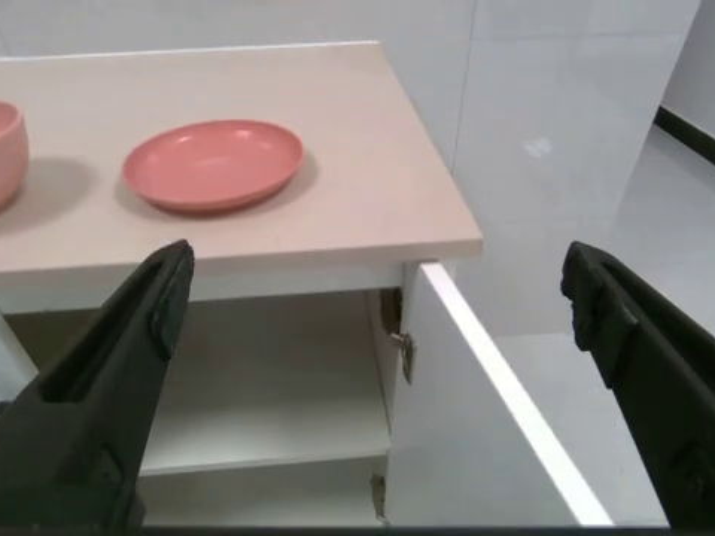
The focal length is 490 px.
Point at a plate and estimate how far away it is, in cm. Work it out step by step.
Position in the image: (212, 166)
Edges: (122, 166), (298, 166)
Size in the image = 298 − 122 = 176 px
True size ≈ 16.2 cm
Depth = focal length × true size ÷ size in the image = 490 × 16.2 ÷ 176 = 45.1 cm
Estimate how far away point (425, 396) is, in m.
0.435
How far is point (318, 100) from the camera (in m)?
0.603
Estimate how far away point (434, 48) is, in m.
0.849
